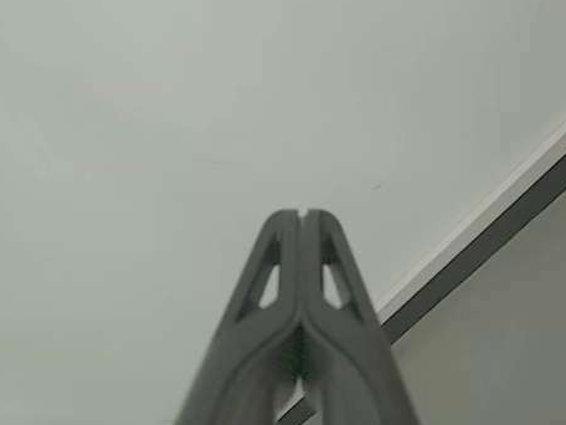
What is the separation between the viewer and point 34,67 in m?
0.64

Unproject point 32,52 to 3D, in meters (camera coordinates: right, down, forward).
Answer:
(-0.263, -0.167, 0.632)

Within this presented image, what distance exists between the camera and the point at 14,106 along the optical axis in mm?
669

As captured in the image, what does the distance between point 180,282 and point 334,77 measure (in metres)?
0.35

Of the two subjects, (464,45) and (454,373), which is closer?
(464,45)

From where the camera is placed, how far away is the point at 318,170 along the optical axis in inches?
28.30

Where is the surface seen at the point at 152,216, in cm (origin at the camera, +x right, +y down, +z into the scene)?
(-16.5, 0.5, 75.7)

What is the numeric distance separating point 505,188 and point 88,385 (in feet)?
2.23

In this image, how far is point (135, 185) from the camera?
73.0cm

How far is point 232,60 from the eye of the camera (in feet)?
2.09

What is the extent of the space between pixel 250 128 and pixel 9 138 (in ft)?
0.90

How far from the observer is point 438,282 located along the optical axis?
824 mm

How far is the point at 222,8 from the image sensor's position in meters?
0.60

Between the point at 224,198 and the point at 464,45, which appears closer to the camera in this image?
the point at 464,45

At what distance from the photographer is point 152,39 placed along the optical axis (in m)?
0.62

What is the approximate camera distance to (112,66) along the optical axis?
640mm

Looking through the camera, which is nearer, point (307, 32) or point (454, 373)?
point (307, 32)

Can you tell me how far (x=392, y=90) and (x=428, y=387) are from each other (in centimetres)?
39.5

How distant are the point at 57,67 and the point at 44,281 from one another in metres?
0.31

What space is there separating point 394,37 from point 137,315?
0.51m

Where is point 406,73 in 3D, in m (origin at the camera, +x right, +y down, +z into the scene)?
(0.132, -0.151, 0.646)
